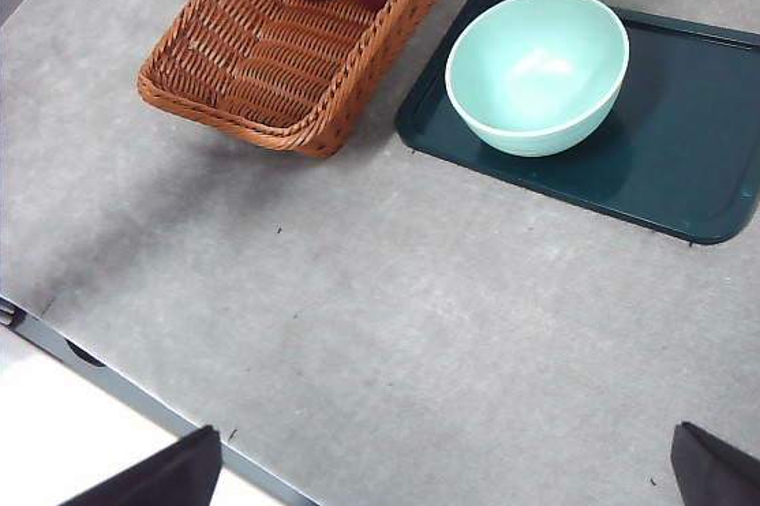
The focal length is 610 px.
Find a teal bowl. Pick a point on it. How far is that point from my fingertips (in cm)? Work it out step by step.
Where the fingertips would meet: at (451, 444), depth ≈ 12.3 cm
Teal bowl: at (536, 67), depth ≈ 45.8 cm
Forward = object depth − fingertip depth = 45.8 − 12.3 = 33.5 cm
Right of the fingertips ≈ 6.6 cm
Down from the fingertips ≈ -20.0 cm
Straight-line distance = √(forward² + right² + down²) = √(33.5² + 6.6² + (-20.0)²) = 39.6 cm
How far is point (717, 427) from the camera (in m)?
0.349
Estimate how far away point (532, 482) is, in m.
0.363
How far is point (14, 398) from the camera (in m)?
0.487
